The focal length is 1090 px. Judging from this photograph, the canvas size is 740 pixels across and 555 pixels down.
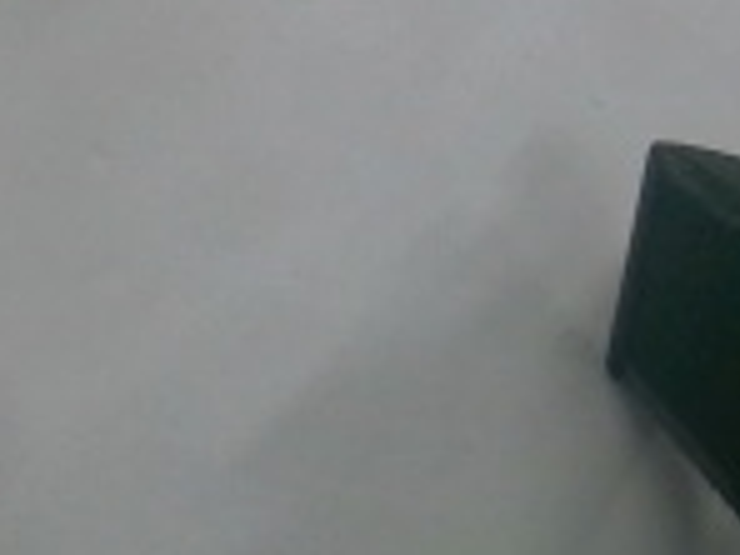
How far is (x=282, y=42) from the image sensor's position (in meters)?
0.119

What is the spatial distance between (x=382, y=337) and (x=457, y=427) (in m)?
0.011

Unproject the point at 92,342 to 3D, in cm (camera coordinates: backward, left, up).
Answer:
(-10.1, 2.6, -0.6)

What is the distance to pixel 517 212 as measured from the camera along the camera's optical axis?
0.384 ft

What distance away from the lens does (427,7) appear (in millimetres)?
124

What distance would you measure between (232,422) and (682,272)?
0.132ft

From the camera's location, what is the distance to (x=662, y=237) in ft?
0.307

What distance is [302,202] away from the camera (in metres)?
0.112

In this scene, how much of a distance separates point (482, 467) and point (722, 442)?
0.024 m

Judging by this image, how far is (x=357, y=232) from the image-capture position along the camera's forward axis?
11.2cm

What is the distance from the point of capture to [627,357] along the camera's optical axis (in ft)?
0.359

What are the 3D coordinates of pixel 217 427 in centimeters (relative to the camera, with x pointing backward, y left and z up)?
(-10.1, 1.4, -1.4)

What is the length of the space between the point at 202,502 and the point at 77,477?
0.012m

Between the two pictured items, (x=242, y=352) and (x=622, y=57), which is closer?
(x=242, y=352)

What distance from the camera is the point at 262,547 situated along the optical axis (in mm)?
98

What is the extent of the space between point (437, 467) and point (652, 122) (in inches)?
1.82

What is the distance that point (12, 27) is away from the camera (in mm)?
111

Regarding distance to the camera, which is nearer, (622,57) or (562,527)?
(562,527)

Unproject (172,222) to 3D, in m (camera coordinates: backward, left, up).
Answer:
(-0.108, 0.020, 0.005)

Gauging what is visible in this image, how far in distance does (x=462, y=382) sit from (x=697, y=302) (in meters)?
0.026
